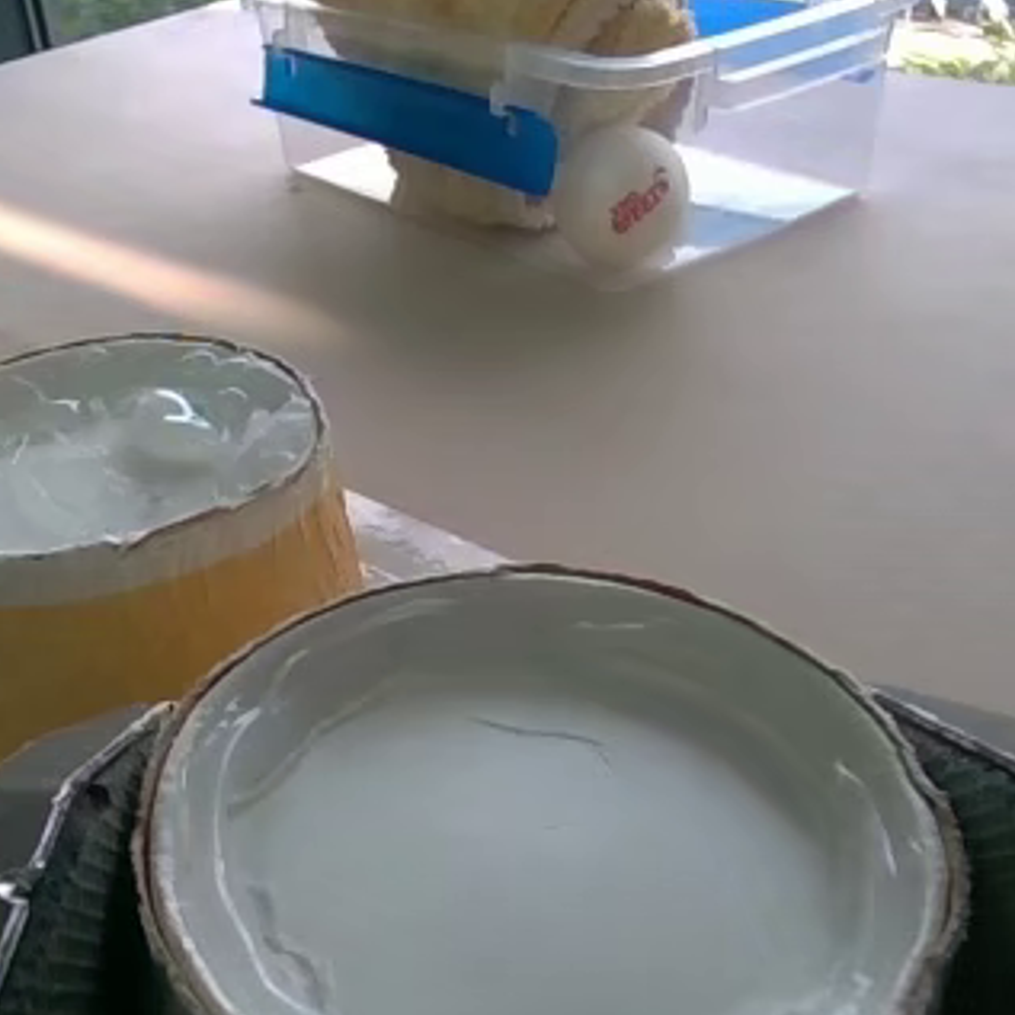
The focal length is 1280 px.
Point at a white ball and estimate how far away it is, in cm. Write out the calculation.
Position in the image: (622, 184)
Opposite edges: (619, 126), (619, 267)
Size in pixels = 267 - 126 = 141 px
True size ≈ 3.9 cm
Distance = focal length * true size / size in pixels = 1280 * 3.9 / 141 = 35.4 cm
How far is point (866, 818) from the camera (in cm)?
8.0
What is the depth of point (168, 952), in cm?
7.4
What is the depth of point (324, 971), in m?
0.075
